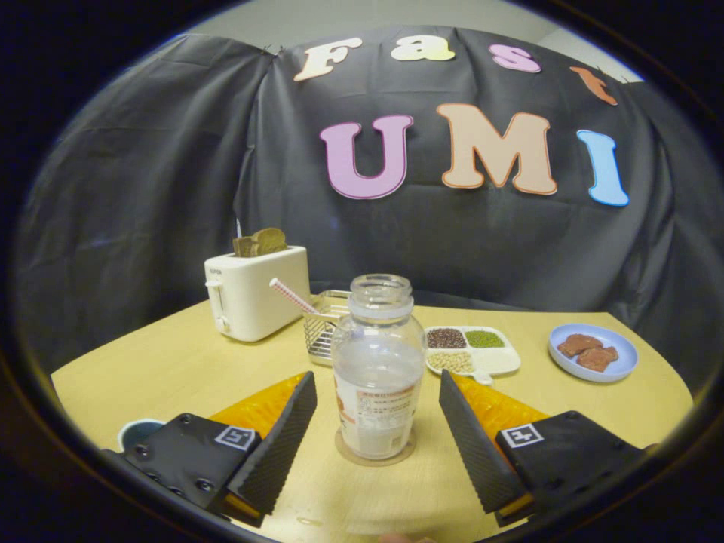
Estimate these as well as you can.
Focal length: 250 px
Using depth, how far is the spot at (465, 220) from the spot at (397, 115) (cm)?
Answer: It's about 43.5 cm.
I want to know how far the spot at (590, 285) is from the camera. Answer in cm.
Answer: About 47.4 cm.
I'm trying to figure out if the spot at (397, 115) or the spot at (191, 350) is closer to the camera. Which?
Answer: The spot at (191, 350) is the nearer one.
Depth estimate for the spot at (465, 220), please. Answer in cm.
Answer: It's 61.5 cm away.
Quick check: how far is the spot at (191, 350) from the spot at (461, 320) (cm)?
Answer: Estimated: 55.4 cm.
In this picture, how far from the camera is the spot at (363, 240) (cm)?
Answer: 75.7 cm or so.
Tell me if the spot at (298, 400) is nearer to the camera than 7 cm. (Y/N)
Answer: N
